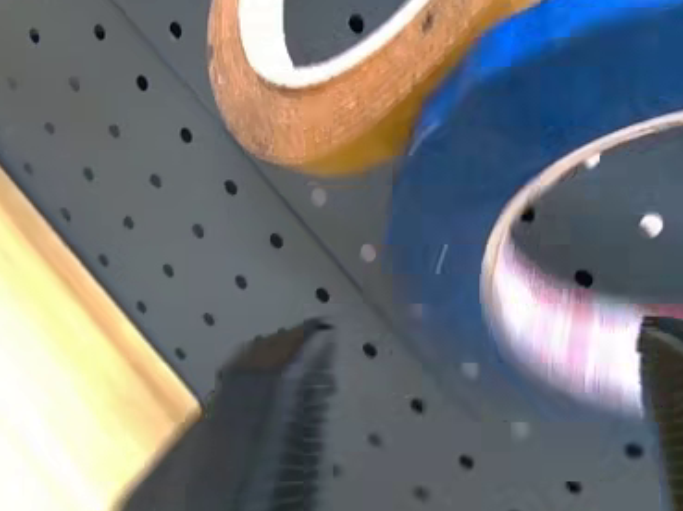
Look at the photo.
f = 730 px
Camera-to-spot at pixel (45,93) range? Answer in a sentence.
The spot at pixel (45,93) lies at roughly 28.7 cm from the camera.
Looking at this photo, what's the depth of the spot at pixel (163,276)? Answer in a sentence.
The camera sees the spot at pixel (163,276) at a depth of 28.4 cm.
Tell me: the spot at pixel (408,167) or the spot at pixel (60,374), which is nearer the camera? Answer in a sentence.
Depth-wise, of the spot at pixel (408,167) and the spot at pixel (60,374), the nearer is the spot at pixel (408,167).
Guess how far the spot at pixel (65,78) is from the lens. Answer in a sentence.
The distance between the camera and the spot at pixel (65,78) comes out to 27.8 cm.
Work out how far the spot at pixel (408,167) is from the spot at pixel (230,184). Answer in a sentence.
The spot at pixel (408,167) and the spot at pixel (230,184) sit about 14.4 cm from each other.
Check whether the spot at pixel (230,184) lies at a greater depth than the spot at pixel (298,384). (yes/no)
yes
